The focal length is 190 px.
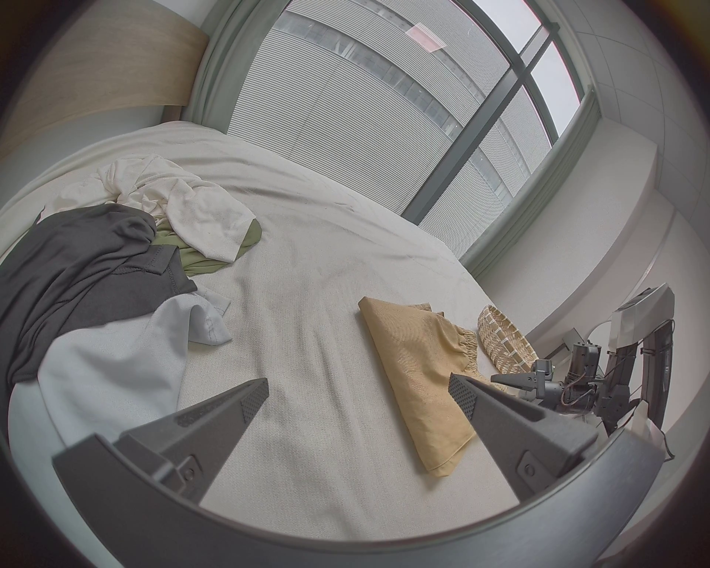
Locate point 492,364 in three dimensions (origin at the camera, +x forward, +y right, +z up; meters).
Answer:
(0.404, 0.356, -0.208)

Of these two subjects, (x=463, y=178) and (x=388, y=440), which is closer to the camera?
(x=388, y=440)

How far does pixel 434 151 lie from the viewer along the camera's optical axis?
3.674 feet

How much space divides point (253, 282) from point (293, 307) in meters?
0.064

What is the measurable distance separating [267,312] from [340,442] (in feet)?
0.540

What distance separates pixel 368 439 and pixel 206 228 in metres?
0.335

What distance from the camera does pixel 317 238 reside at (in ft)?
1.319

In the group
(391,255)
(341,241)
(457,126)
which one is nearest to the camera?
(341,241)

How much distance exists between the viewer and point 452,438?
163 millimetres

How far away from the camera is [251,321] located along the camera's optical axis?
19.8cm

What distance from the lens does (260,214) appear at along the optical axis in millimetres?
351

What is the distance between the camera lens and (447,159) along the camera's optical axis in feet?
3.697

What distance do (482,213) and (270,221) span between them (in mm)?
1722

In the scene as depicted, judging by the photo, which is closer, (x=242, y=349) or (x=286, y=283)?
(x=242, y=349)

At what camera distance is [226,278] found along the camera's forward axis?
21.8 cm

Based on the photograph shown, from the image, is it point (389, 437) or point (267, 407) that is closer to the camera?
point (267, 407)

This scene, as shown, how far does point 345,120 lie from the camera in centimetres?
89.4

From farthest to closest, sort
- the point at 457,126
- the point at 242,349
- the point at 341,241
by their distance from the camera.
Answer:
the point at 457,126 → the point at 341,241 → the point at 242,349

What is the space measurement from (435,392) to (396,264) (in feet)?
1.218

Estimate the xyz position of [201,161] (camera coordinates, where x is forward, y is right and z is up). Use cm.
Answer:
(37.0, -41.1, 32.9)

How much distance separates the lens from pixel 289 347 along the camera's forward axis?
203 millimetres

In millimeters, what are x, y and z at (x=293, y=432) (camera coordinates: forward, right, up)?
(141, -55, -134)

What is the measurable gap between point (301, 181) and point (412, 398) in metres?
0.753
